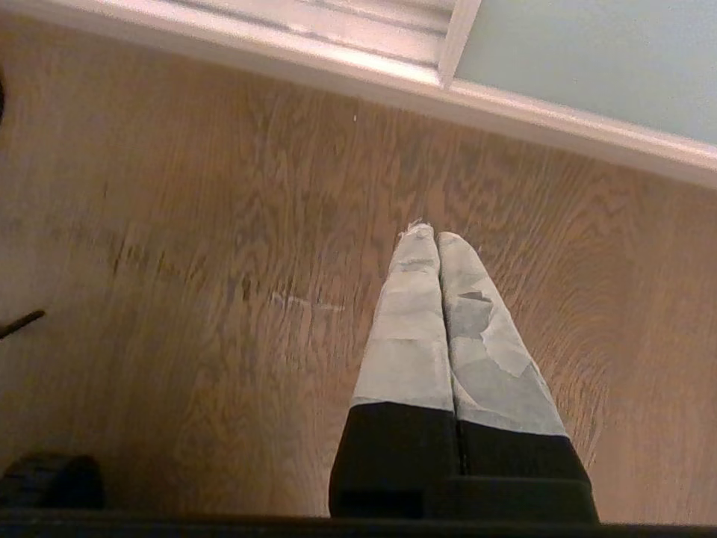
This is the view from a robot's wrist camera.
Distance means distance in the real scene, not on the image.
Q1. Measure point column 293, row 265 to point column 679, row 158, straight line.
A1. Approximately 47.2 cm.

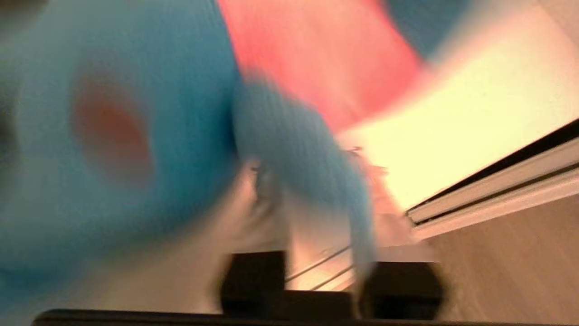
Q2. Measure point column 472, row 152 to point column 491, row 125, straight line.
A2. Approximately 4.5 cm.

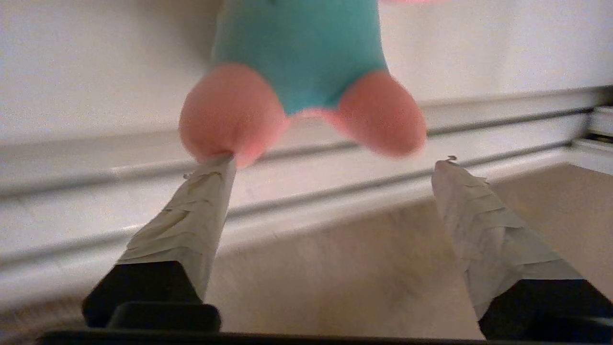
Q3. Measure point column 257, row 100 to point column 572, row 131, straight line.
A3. Approximately 46.7 cm.

